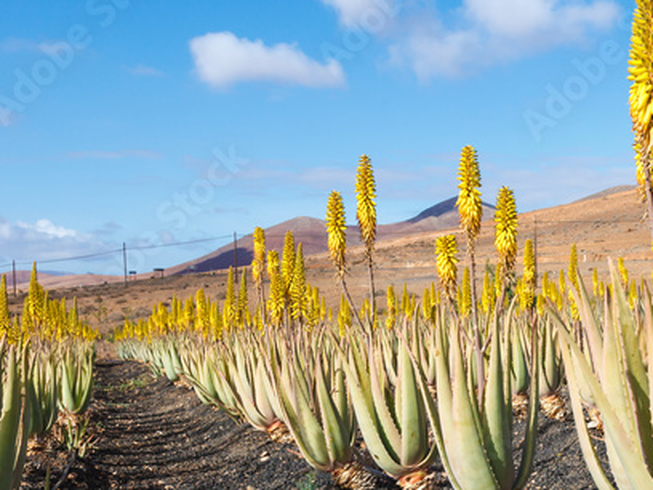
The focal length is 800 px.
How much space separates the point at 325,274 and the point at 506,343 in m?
48.0

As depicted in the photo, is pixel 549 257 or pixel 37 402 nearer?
pixel 37 402

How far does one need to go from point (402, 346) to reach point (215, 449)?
225 inches

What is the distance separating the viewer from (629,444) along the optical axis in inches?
87.1

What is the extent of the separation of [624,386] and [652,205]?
0.77m

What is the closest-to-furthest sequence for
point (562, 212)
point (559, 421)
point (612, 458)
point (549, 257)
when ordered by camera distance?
point (612, 458), point (559, 421), point (549, 257), point (562, 212)

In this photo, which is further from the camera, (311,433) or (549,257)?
(549,257)

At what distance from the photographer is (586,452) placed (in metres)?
2.85

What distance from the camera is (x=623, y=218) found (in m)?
55.7

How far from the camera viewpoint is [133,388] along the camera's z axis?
71.8 feet

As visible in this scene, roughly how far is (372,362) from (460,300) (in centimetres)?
542

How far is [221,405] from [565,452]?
21.5 ft

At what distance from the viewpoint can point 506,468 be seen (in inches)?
153

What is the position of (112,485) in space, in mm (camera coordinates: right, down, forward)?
(-1961, 2316, 8088)

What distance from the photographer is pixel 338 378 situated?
6.58 m

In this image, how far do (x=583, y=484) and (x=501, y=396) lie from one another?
1.77 meters

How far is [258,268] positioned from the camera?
40.1 feet

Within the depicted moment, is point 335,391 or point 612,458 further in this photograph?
point 335,391

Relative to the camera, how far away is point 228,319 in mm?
15212

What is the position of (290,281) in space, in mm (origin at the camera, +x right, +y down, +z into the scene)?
(-407, 490, 10788)

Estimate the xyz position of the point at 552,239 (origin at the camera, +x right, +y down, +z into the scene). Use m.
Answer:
(15.33, -0.42, 52.31)

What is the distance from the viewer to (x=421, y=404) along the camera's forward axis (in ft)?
16.1

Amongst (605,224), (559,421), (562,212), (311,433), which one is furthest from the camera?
(562,212)
